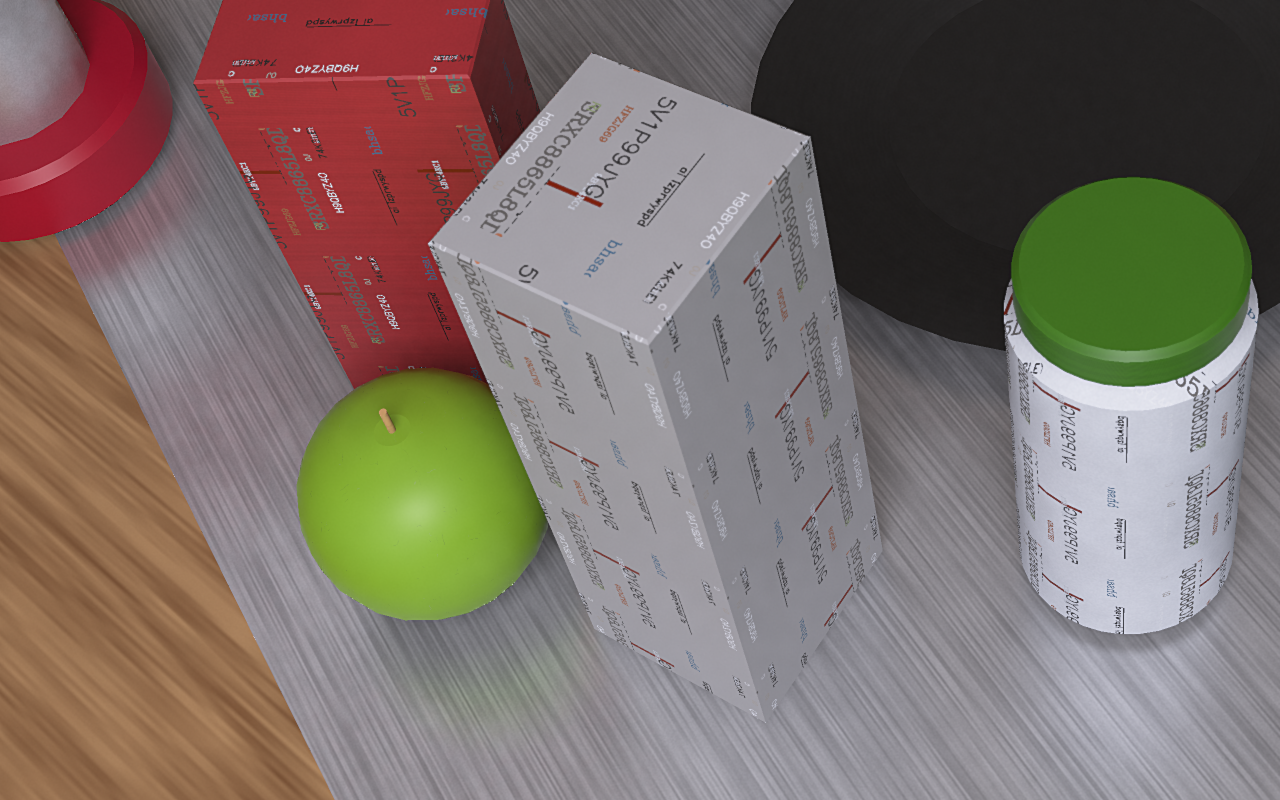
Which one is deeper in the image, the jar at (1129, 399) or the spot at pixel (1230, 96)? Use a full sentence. Of the spot at pixel (1230, 96) and the jar at (1129, 399), the more remote from the camera is the spot at pixel (1230, 96).
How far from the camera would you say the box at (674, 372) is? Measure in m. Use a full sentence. The box at (674, 372) sits 0.487 m from the camera.
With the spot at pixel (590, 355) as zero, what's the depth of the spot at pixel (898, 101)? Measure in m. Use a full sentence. The extra depth of the spot at pixel (898, 101) over the spot at pixel (590, 355) is 0.270 m.
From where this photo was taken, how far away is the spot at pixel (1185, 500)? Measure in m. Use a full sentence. The camera is separated from the spot at pixel (1185, 500) by 0.563 m.
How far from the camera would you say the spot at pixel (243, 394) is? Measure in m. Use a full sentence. The estimated depth of the spot at pixel (243, 394) from the camera is 0.749 m.
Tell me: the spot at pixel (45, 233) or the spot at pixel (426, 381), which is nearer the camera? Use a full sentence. Between the spot at pixel (45, 233) and the spot at pixel (426, 381), the lens is nearest to the spot at pixel (426, 381).
